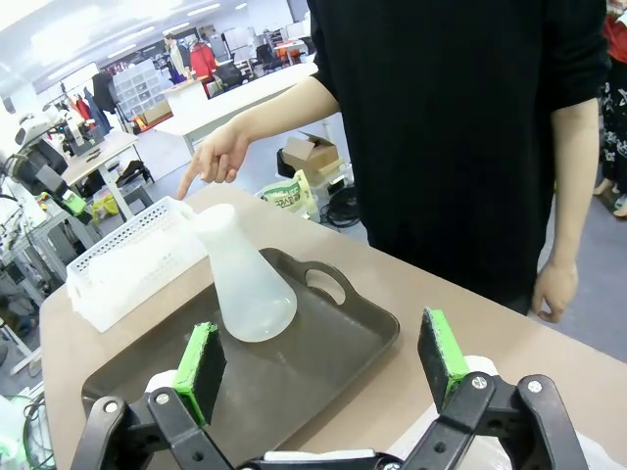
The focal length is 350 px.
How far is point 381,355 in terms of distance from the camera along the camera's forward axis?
359 millimetres

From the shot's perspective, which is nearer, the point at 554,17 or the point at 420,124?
the point at 554,17

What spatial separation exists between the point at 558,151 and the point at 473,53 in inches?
7.21

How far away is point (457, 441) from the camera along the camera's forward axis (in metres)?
0.067

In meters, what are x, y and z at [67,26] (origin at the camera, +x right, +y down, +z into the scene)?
(-3.717, -3.249, 3.662)

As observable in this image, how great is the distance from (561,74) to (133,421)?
46.2cm

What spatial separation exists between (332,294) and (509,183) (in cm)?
27.1

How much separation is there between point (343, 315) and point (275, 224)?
0.911 feet

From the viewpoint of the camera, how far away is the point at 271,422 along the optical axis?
0.350m

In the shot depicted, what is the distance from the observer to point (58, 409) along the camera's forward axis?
0.427m

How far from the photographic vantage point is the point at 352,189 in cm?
228.2

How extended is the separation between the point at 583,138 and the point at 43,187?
0.787 meters

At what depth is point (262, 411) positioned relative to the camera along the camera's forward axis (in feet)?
1.195

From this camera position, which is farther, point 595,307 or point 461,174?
point 595,307

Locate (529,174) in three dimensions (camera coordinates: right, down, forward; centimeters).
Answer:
(26.3, -8.3, 37.4)

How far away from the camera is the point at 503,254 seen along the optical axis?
44.2 centimetres

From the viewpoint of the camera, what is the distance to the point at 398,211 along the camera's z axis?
1.651 feet

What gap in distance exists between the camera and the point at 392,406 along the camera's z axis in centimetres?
33.4

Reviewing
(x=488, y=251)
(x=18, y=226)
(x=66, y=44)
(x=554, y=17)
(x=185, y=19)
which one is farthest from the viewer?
(x=185, y=19)

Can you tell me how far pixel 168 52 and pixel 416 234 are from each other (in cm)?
596.2

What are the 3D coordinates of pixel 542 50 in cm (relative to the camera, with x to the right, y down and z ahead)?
(25.3, -21.3, 29.4)

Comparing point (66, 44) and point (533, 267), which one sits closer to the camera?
point (533, 267)

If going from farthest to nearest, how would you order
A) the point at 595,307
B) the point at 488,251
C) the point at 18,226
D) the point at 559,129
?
the point at 18,226
the point at 595,307
the point at 488,251
the point at 559,129
